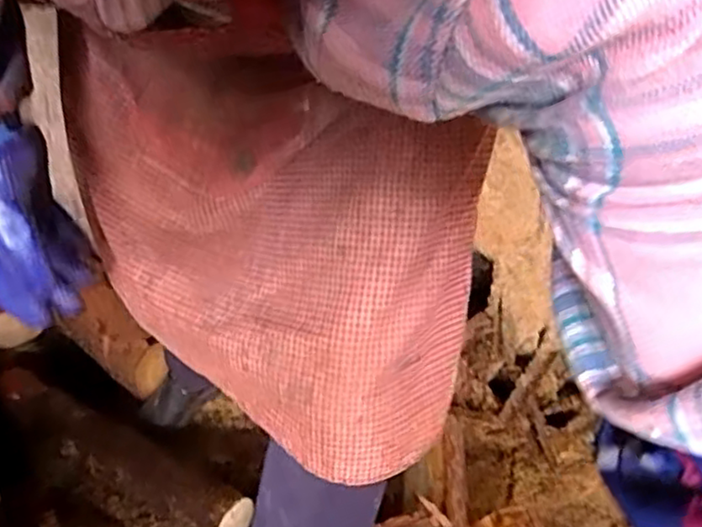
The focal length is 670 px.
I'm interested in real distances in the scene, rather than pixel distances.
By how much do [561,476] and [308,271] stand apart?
80.8 centimetres

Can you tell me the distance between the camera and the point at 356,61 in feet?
0.524

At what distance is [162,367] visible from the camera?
3.926ft

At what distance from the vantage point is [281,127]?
0.528 metres

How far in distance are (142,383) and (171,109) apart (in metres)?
0.754

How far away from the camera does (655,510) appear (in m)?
0.229

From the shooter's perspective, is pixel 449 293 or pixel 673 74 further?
pixel 449 293

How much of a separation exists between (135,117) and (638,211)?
19.72 inches

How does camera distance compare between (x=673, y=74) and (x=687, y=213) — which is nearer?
(x=673, y=74)

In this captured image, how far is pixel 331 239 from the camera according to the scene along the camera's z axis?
0.508 m

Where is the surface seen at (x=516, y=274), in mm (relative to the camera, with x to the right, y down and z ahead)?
(412, 27, 1627)

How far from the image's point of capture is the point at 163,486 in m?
0.956

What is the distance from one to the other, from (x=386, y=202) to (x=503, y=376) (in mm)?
991

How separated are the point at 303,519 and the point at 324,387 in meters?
0.171

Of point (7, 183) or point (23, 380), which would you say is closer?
point (7, 183)

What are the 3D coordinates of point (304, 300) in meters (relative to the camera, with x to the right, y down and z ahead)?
(-0.035, 0.028, 0.520)

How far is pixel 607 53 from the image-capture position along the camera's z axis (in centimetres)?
13.2

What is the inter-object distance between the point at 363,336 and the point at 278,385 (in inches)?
3.17

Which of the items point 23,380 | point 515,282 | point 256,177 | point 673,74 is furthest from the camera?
point 515,282

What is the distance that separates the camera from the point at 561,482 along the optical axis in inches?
43.97

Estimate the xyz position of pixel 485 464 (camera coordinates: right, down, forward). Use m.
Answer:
(0.238, 0.353, 1.171)

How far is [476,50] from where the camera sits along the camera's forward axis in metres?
0.127

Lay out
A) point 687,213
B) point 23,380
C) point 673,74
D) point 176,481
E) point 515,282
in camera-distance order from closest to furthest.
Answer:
point 673,74
point 687,213
point 176,481
point 23,380
point 515,282
